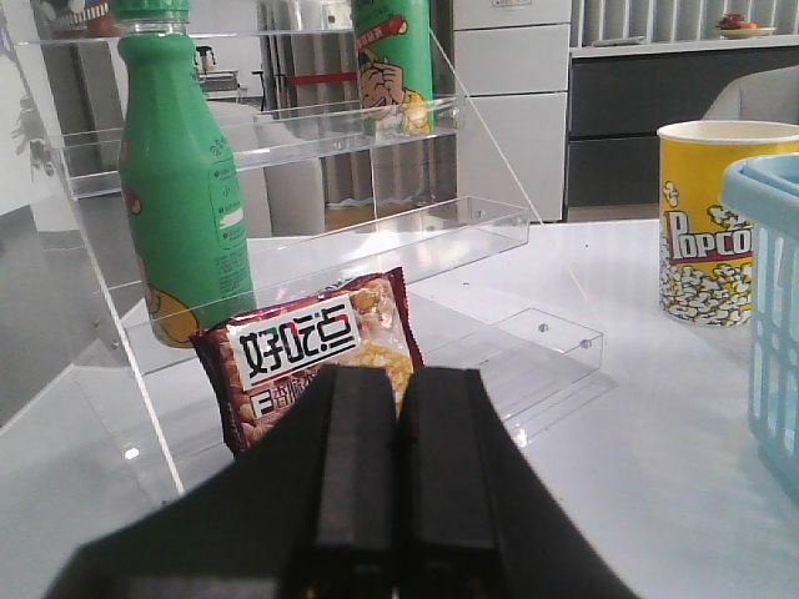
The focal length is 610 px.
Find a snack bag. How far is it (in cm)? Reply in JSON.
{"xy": [262, 355], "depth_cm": 34.8}
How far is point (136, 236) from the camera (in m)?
0.36
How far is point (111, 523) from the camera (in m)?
0.38
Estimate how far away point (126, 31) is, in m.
0.33
